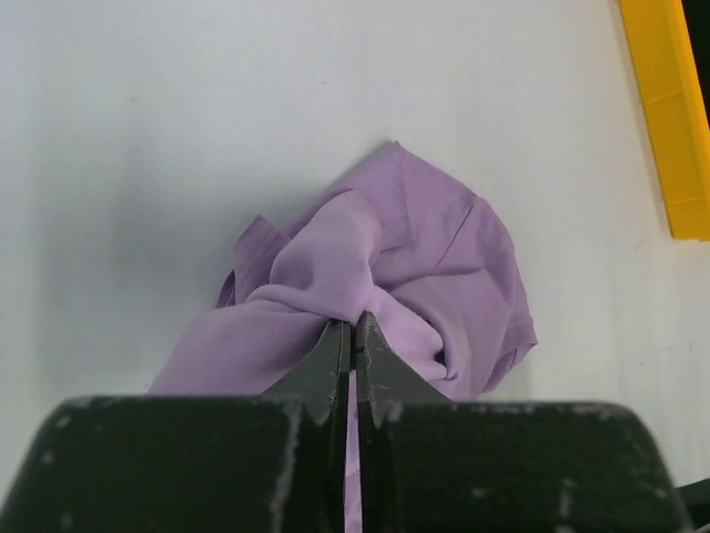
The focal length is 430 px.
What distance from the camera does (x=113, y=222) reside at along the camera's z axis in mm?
271

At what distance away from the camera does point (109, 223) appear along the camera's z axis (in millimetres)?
269

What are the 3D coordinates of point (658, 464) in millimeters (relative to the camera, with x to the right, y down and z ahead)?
(23, 15, 33)

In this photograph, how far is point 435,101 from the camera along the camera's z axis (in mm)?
381

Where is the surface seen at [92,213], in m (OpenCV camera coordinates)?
(-0.162, -0.031, 0.266)

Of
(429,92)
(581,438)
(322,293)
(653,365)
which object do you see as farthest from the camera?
(653,365)

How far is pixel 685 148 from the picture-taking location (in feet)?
1.622

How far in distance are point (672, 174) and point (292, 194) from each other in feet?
1.542

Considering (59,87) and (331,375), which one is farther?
(59,87)

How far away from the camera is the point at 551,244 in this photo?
1.423ft

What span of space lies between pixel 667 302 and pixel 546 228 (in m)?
0.220

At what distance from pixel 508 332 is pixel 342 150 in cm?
21.1

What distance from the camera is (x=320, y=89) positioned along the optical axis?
0.335 metres

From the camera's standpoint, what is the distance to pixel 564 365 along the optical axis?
432 mm

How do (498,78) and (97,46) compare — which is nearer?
(97,46)

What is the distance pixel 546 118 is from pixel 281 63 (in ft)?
0.907

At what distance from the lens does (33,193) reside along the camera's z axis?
0.832ft
